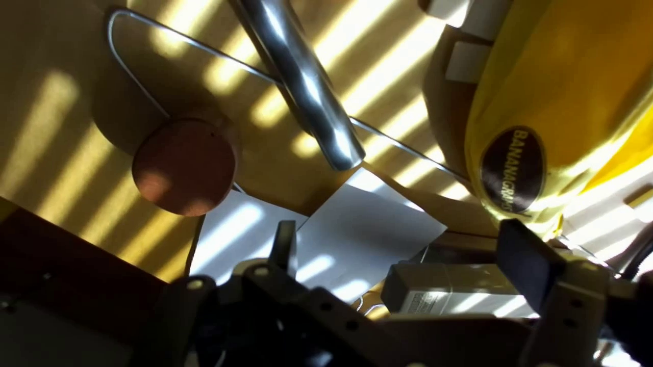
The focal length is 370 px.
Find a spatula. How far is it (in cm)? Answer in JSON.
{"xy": [314, 92], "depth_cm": 18.8}
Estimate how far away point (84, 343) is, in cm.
140.3
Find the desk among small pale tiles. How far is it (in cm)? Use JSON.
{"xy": [454, 96], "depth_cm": 20.3}
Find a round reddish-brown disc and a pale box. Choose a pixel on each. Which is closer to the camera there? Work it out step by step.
Round reddish-brown disc: at (184, 166), depth ~ 20.4 cm
Pale box: at (466, 281), depth ~ 23.0 cm
Compare the depths: 20.4 < 23.0
Closer to the camera: round reddish-brown disc
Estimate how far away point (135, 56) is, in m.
0.20
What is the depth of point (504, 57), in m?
0.18
